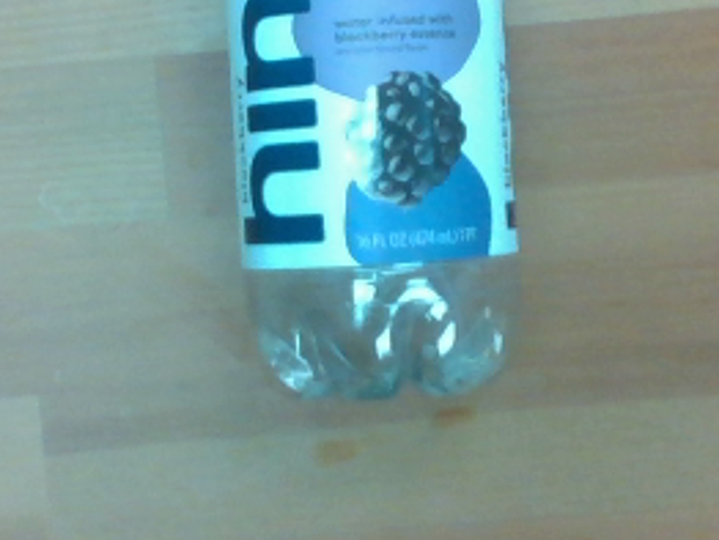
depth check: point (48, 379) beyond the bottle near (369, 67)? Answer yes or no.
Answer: yes
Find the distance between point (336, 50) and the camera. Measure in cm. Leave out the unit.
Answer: 34.9
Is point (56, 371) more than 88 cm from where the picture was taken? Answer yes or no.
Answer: no
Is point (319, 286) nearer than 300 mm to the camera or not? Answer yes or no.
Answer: no
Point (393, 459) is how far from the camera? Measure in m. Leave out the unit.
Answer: 0.405
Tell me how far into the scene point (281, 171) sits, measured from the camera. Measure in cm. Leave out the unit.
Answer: 35.6
